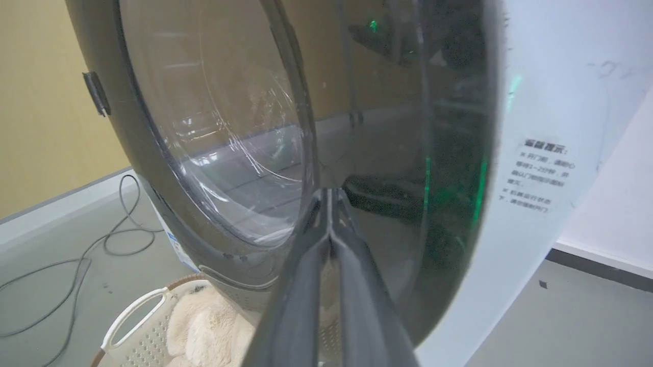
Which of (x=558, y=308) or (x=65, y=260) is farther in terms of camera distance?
(x=65, y=260)

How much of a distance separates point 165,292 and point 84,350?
10.63 inches

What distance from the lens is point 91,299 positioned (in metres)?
0.585

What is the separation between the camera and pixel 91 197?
0.894 meters

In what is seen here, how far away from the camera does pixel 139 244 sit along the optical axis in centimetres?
73.8

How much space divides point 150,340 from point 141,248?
15.76 inches

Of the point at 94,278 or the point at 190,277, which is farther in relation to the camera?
the point at 94,278

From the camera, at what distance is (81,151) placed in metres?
0.826

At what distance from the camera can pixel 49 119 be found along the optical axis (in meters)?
0.726

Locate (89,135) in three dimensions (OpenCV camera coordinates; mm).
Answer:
(-811, -167, 831)

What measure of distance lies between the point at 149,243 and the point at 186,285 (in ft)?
1.286

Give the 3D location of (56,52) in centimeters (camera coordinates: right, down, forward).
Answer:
(-79.5, -39.2, 68.9)

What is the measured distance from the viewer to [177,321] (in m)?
0.429

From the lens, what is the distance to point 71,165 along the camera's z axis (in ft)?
2.671

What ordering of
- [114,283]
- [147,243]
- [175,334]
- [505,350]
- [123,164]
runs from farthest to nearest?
[123,164] > [147,243] > [114,283] > [505,350] > [175,334]

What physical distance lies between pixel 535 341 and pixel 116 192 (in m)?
1.374

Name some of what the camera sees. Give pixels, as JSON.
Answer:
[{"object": "washing machine door", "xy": [286, 128]}]

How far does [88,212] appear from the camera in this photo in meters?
0.861
